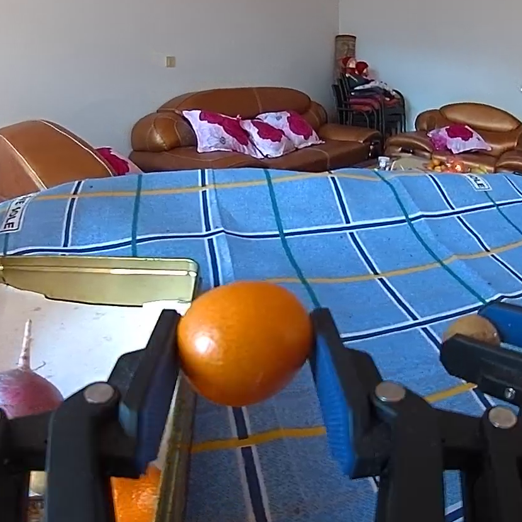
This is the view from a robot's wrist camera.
Would a rightward swipe starting at the large orange near (x=247, y=332), as seen by the camera, head toward the red radish?
No.
Tracing a straight line with your finger from the red radish toward the large orange near (x=247, y=332), do you move left or right?
Right.
With fake shallow focus locked on the nearest part of the scene, which of the large orange near (x=247, y=332) or the red radish would look softer?
The red radish.
Would the red radish need a longer hook than the large orange near (x=247, y=332) to pull it in to the camera?
Yes.
The gold tin tray near (x=40, y=273) would end up on which side, left or right, if the picture were turned through 360°?
Left.
